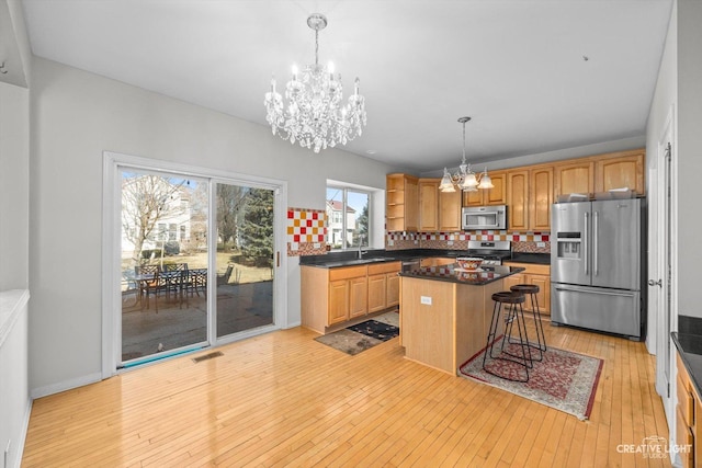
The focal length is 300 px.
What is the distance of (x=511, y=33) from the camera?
2064 millimetres

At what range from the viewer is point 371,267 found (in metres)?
4.57

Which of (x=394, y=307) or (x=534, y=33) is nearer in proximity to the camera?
(x=534, y=33)

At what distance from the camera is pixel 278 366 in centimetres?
297

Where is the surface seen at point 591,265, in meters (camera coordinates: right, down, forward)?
(3.15, 0.42, 3.93)

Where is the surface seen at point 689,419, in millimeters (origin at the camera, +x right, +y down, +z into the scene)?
(1388, 761, 1231)

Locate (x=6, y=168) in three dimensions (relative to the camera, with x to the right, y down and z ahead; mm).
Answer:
(-2411, -460, 2098)

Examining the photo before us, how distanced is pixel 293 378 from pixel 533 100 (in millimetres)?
3654

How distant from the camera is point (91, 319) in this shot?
263 centimetres

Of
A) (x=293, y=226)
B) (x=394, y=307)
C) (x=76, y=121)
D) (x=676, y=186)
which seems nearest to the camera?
(x=676, y=186)

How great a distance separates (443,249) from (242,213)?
13.8ft

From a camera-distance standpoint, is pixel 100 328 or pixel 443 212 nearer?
pixel 100 328

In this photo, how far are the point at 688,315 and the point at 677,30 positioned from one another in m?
1.60

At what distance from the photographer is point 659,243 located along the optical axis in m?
2.49

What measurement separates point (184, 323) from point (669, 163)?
4589 mm

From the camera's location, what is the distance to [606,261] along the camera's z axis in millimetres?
3830

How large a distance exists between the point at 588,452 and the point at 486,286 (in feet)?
5.57

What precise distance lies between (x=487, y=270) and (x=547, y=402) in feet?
4.66

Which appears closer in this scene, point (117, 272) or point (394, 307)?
point (117, 272)

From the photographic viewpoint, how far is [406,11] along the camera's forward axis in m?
1.85

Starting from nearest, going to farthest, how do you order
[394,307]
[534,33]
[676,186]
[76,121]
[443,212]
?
[676,186]
[534,33]
[76,121]
[394,307]
[443,212]

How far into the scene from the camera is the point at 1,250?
206cm

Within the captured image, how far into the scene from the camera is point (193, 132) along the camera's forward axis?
3230mm
